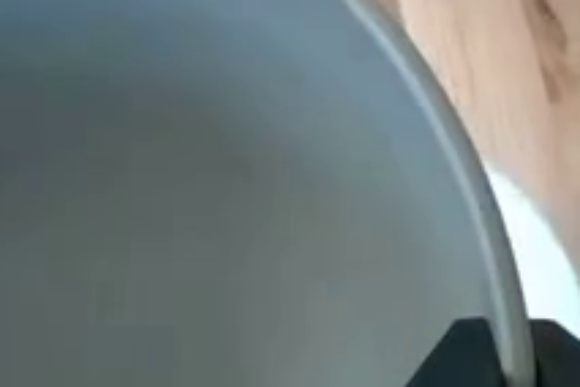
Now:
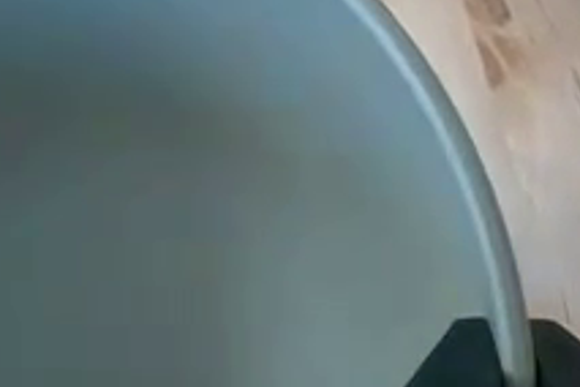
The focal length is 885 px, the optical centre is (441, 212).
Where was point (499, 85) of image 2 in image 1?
[557, 103]
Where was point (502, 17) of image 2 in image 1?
[562, 44]
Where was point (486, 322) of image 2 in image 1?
on the gripper
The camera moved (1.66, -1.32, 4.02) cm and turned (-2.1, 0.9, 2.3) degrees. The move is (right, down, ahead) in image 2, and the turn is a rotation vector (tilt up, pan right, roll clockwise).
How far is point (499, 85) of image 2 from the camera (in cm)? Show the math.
Same point in image 1: (557, 103)
Lens distortion: small
Without the rotation = (557, 103) rotated by (2.1, -0.9, -2.3) degrees = (538, 66)
Disparity in x = 538 − 499 = 39 px
Pixels from centre = 538 − 441 = 97 px
Depth = (focal length × move right − pixels from centre × move ahead) ÷ disparity = (885 × 1.66 − 97 × 4.02) ÷ 39 = (1469.1 − 389.94) ÷ 39 = 1079.16 ÷ 39 = 27.7 cm
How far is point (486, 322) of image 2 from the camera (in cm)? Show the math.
Same point in image 1: it moves with the camera, so can't triangulate
Estimated depth ≈ 10.4 cm
